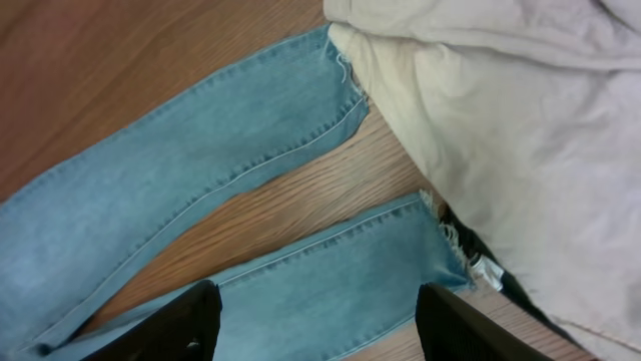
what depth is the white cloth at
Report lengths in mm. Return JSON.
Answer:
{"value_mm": 302}
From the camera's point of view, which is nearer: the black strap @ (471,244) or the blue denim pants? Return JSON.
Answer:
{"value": "black strap"}
